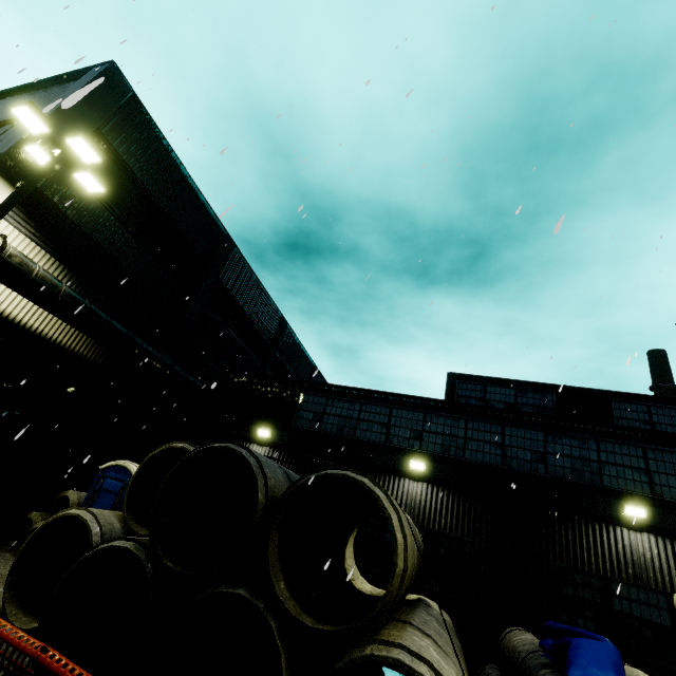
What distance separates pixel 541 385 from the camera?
14.8 meters

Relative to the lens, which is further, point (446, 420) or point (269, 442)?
point (269, 442)

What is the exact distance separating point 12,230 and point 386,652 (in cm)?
1380

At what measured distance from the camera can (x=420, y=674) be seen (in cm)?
369

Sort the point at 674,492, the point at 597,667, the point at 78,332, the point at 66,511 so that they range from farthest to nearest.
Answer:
the point at 78,332 > the point at 674,492 > the point at 66,511 > the point at 597,667

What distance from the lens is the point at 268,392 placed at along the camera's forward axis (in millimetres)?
14578

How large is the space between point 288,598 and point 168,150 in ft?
56.0

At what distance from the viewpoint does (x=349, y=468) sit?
513 cm

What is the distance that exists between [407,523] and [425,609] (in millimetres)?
2920

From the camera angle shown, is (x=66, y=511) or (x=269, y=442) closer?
(x=66, y=511)

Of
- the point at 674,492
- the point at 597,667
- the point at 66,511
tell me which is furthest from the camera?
the point at 674,492

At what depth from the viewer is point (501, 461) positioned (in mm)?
11109

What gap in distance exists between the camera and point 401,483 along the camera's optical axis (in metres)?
11.4

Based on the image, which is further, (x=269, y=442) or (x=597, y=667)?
(x=269, y=442)

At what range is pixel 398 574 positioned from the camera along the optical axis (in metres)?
4.24

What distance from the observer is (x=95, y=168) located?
1226 centimetres

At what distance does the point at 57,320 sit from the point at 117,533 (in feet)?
26.8

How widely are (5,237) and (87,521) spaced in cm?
771

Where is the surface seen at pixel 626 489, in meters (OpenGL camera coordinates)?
(8.47, -4.44, -9.91)

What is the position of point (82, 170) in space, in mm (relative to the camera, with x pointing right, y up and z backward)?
(-7464, 4899, -9891)

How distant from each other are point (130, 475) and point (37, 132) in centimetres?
972

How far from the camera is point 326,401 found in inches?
544

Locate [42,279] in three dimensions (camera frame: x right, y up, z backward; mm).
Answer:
(-8434, 1675, -9656)
